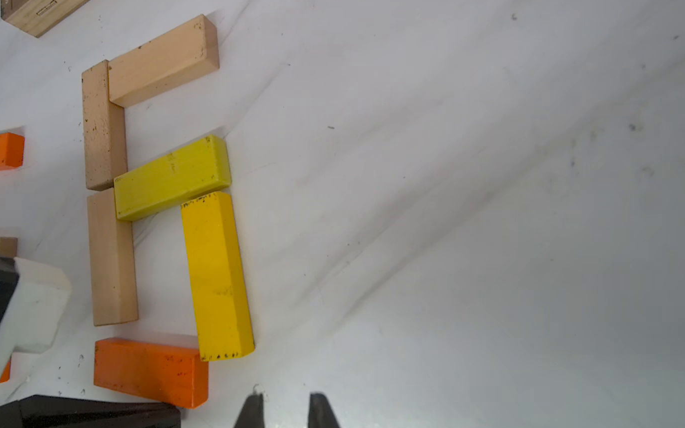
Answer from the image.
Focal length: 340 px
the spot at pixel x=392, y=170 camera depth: 18 centimeters
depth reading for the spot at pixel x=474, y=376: 16 centimeters
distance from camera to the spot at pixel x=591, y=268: 15 centimeters
